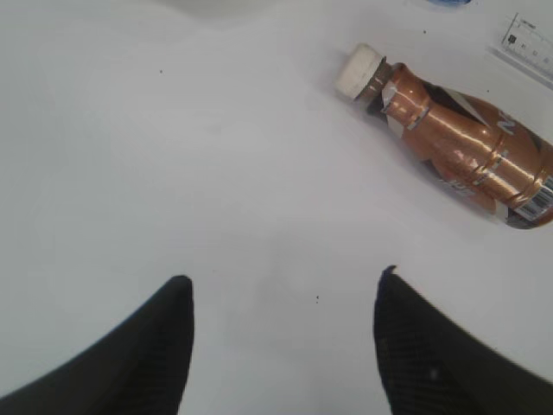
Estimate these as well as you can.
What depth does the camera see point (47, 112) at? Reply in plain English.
The picture puts point (47, 112) at a depth of 28.0 centimeters.
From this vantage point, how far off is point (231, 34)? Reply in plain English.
The picture puts point (231, 34) at a depth of 29.0 centimeters.
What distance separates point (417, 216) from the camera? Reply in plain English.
In this image, the depth of point (417, 216) is roughly 31.0 centimeters.
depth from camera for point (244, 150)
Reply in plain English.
Point (244, 150) sits 29.5 centimeters from the camera.
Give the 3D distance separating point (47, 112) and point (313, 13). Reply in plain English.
The straight-line distance between point (47, 112) and point (313, 13) is 18.9 centimeters.
